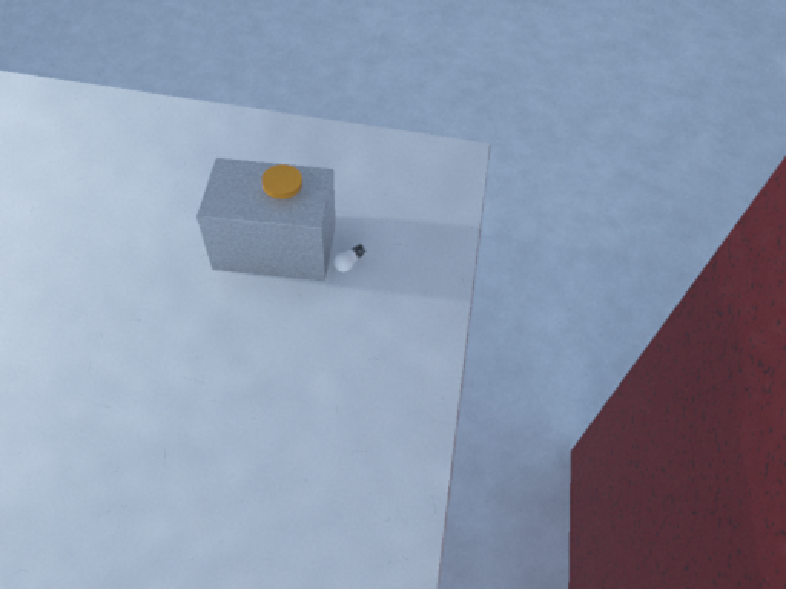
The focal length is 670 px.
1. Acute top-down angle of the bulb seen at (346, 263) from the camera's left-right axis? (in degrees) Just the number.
43
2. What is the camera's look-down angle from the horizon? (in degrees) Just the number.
56
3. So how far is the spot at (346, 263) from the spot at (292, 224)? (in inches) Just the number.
3
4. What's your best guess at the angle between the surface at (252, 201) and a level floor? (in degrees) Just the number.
0
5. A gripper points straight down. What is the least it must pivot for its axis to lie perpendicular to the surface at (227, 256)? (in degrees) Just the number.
90
